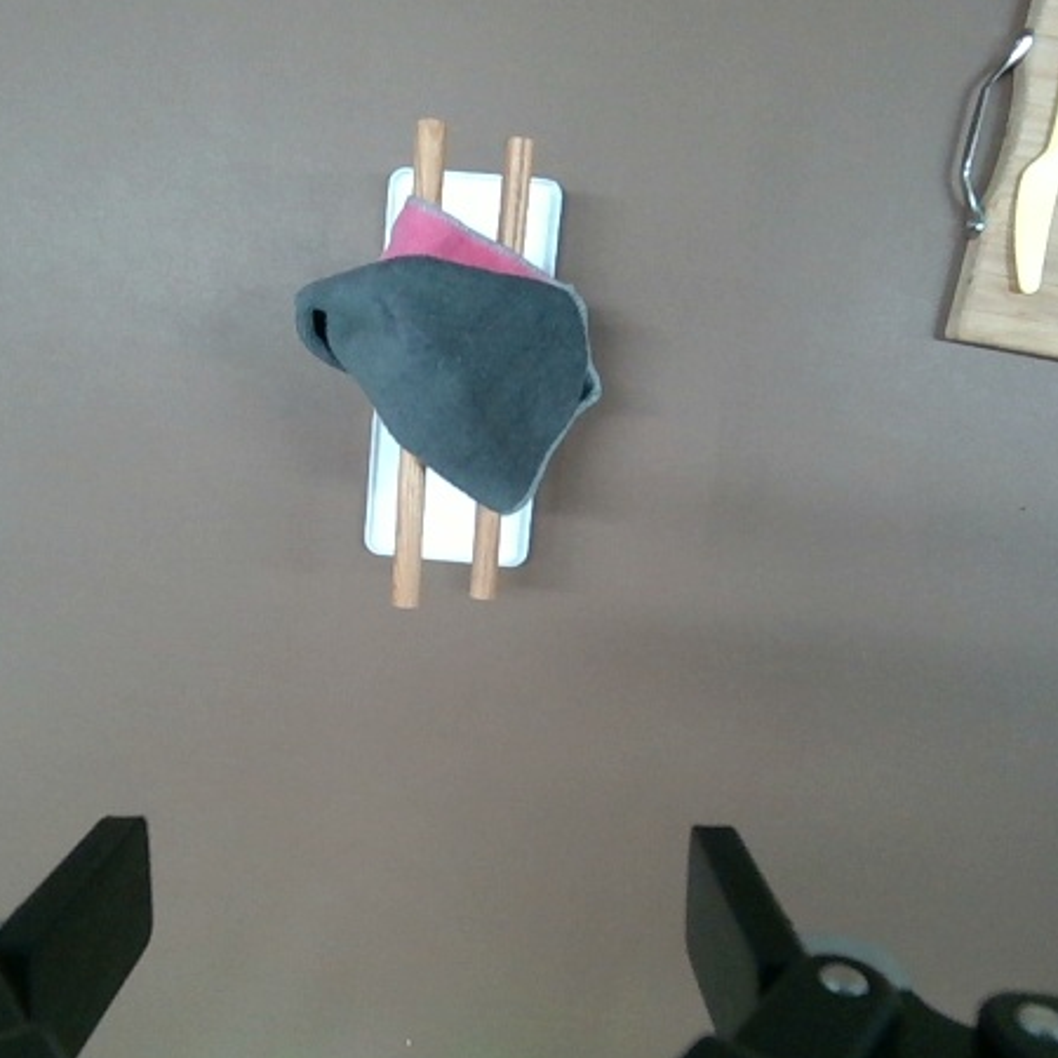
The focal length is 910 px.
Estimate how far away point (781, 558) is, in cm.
59.1
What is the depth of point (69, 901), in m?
0.123
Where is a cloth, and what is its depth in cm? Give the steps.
Pixel: (464, 344)
Edge pixels: (349, 270), (569, 427)
Apparent size = sqrt((569 - 349)^2 + (427 - 270)^2) = 270 px
Real size: about 14.0 cm
Distance from the camera = focal length * real size / apparent size = 910 * 14.0 / 270 = 47.2 cm
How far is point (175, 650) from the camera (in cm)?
61.6
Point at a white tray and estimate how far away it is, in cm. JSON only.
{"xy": [469, 191], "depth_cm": 55.0}
